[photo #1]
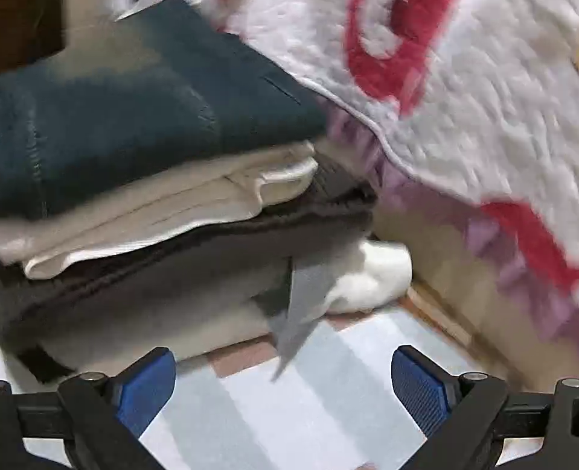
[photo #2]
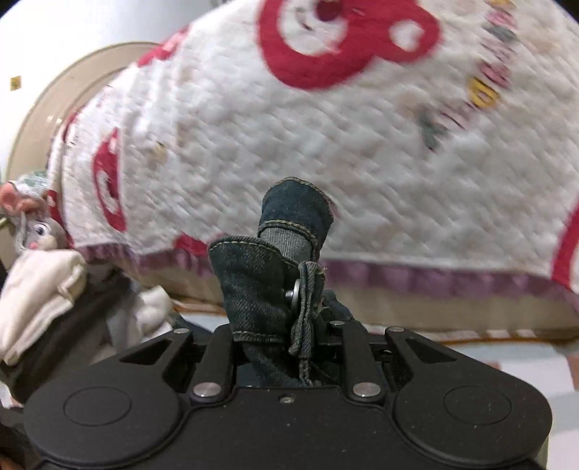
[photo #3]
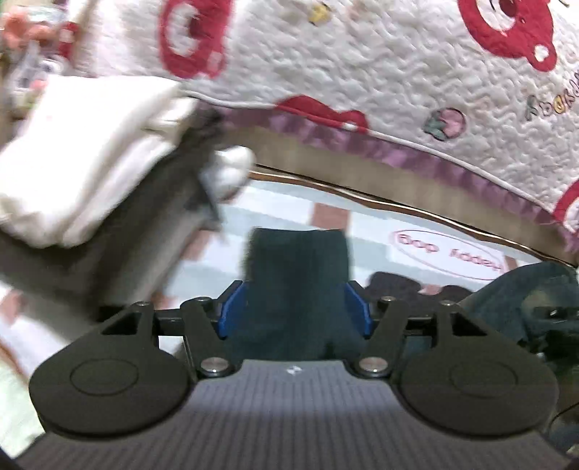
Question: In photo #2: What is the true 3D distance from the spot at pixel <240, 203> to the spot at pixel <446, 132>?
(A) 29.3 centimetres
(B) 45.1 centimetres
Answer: (A) 29.3 centimetres

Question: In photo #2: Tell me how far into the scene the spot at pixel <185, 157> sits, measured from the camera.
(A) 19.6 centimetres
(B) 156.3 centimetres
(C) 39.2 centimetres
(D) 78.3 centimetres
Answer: (C) 39.2 centimetres

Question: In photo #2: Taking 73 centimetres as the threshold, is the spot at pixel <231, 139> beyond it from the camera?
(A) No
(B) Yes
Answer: (A) No

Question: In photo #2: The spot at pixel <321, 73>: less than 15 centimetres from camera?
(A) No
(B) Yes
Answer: (A) No

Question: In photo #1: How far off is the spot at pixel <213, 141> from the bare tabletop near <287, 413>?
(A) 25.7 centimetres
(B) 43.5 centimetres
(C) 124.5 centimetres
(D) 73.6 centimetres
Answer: (A) 25.7 centimetres

